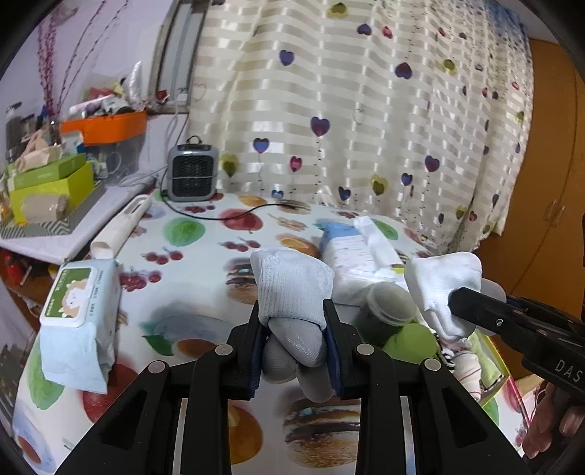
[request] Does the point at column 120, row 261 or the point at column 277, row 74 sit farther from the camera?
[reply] point at column 277, row 74
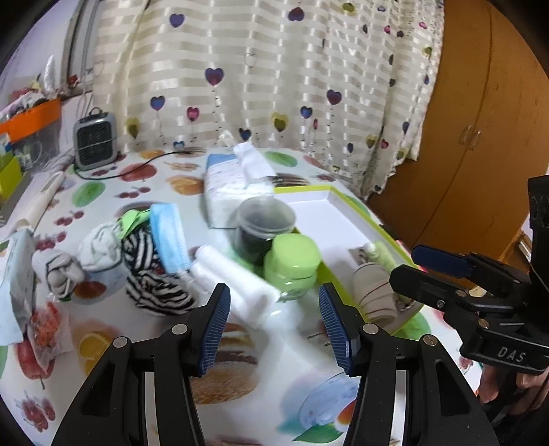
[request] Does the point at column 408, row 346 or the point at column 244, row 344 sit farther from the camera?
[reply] point at column 244, row 344
